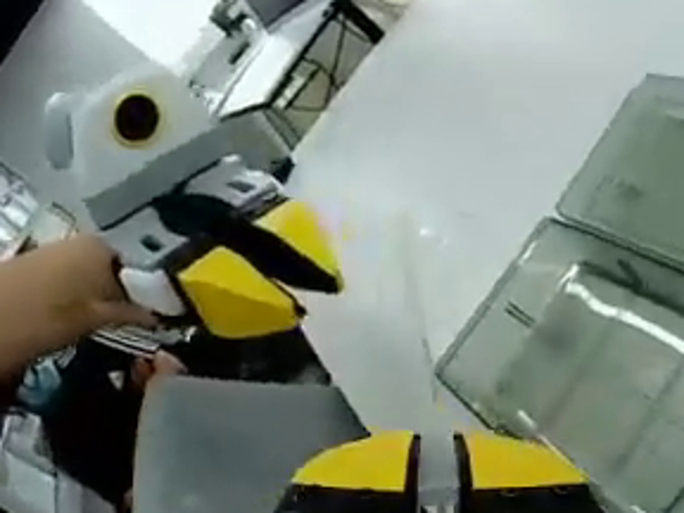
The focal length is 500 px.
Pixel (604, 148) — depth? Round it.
27 cm
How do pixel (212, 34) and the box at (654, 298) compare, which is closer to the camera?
the box at (654, 298)
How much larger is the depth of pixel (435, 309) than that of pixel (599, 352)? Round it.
13 cm
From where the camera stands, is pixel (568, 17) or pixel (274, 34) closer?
pixel (568, 17)
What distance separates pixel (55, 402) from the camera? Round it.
91 cm
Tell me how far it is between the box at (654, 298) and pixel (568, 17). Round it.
34 cm
